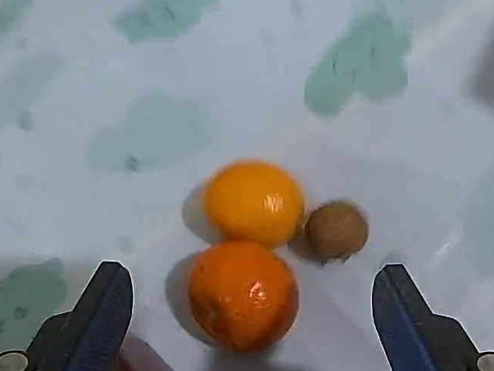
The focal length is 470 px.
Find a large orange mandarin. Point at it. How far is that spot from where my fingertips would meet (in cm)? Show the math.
Where the fingertips would meet: pixel (250, 271), depth ≈ 13.1 cm
Large orange mandarin: pixel (241, 291), depth ≈ 15.3 cm
Ahead = object depth - fingertip depth = 15.3 - 13.1 = 2.2 cm
Right of the fingertips ≈ -0.3 cm
Down from the fingertips ≈ 1.3 cm
Straight-line distance = √(ahead² + right² + down²) = √(2.2² + (-0.3)² + 1.3²) = 2.6 cm
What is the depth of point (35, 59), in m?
0.274
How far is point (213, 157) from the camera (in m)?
0.219
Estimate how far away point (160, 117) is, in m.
0.234
